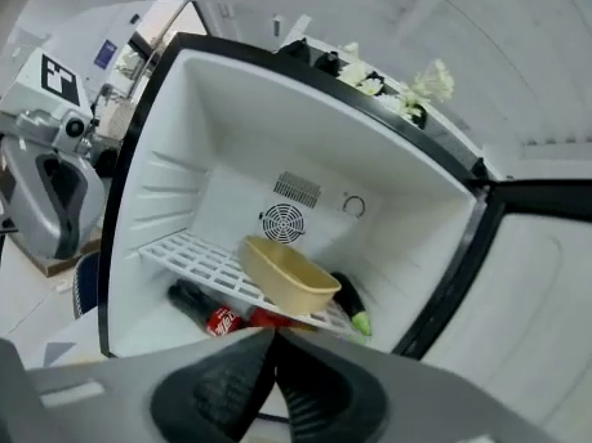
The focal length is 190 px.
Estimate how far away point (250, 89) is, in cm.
18.5
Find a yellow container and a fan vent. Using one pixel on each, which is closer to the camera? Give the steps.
Yellow container: at (294, 282), depth ≈ 23.6 cm
Fan vent: at (283, 223), depth ≈ 39.4 cm
Compare the depths: 23.6 < 39.4
Answer: yellow container
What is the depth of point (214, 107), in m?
0.252
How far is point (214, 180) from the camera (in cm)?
37.6
